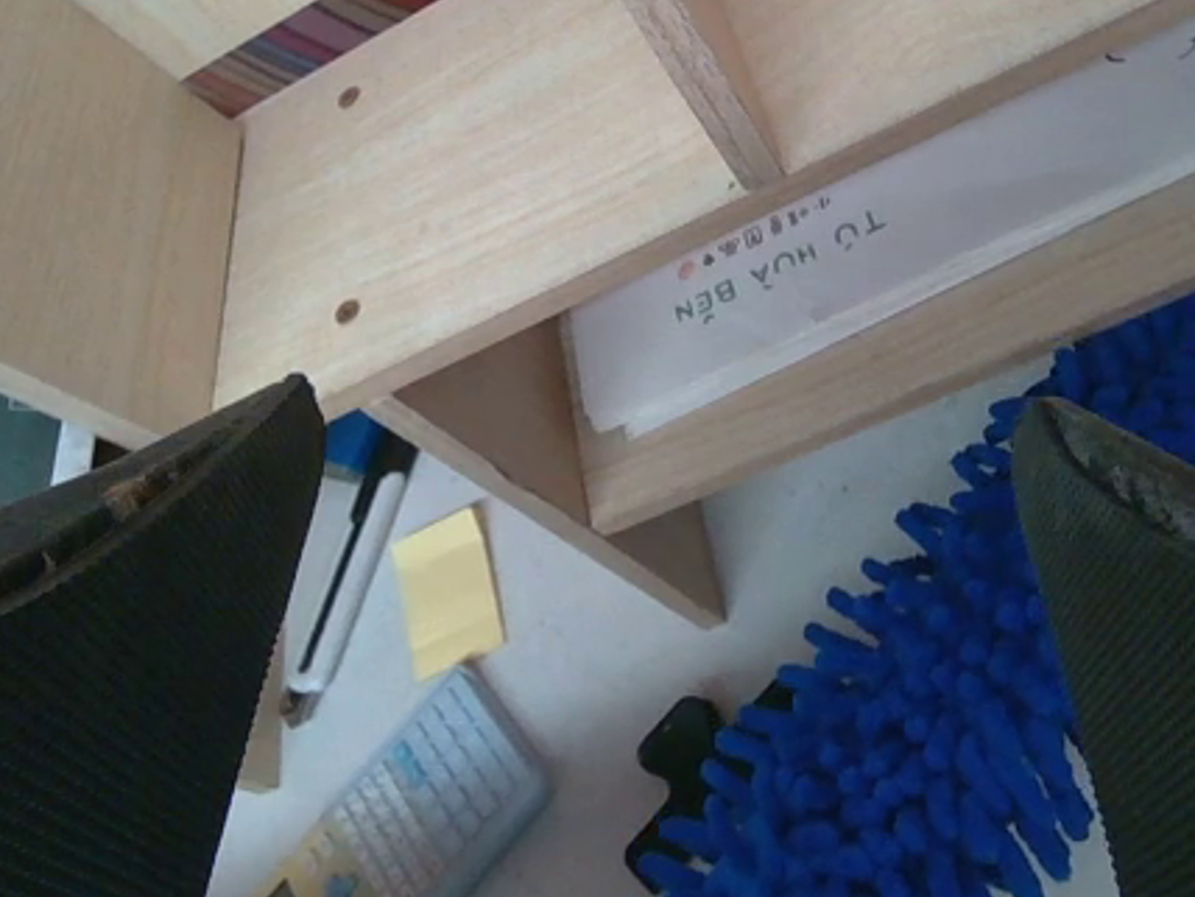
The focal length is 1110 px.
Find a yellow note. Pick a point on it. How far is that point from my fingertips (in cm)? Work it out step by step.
Where the fingertips would meet: at (666, 415), depth: about 14.9 cm
Yellow note: at (442, 565), depth: about 57.2 cm
Forward = object depth - fingertip depth = 57.2 - 14.9 = 42.3 cm
Right of the fingertips: about -12.1 cm
Down from the fingertips: about 12.8 cm
Straight-line distance = sqrt(forward^2 + right^2 + down^2) = sqrt(42.3^2 + (-12.1)^2 + 12.8^2) = 45.8 cm
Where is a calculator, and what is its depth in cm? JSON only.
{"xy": [453, 789], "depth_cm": 49.2}
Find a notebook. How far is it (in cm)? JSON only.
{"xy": [1157, 113], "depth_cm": 36.5}
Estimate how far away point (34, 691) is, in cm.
8.4
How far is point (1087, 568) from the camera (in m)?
0.124
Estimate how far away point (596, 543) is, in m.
0.408
